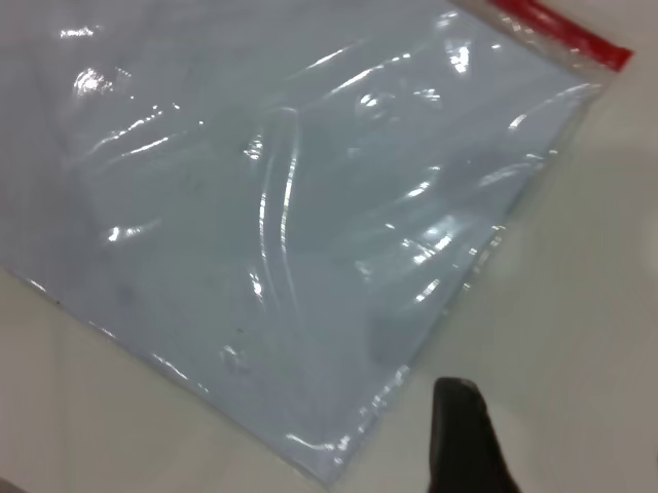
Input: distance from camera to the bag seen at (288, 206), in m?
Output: Its depth is about 0.299 metres.
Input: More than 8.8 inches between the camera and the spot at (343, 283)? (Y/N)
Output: Y
